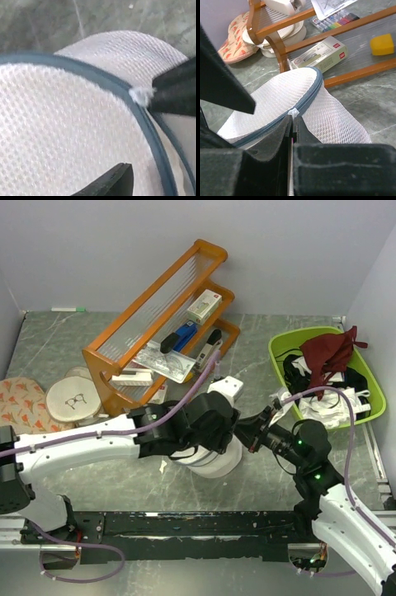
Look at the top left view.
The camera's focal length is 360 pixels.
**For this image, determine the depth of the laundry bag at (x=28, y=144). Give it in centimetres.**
roughly 19.7 centimetres

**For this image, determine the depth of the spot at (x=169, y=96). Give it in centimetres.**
roughly 14.9 centimetres

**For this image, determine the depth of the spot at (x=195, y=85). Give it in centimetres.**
roughly 14.0 centimetres

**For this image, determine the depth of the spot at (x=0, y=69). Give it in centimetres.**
roughly 19.2 centimetres

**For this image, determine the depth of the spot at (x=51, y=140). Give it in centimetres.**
roughly 19.2 centimetres

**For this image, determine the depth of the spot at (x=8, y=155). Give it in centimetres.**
roughly 20.2 centimetres

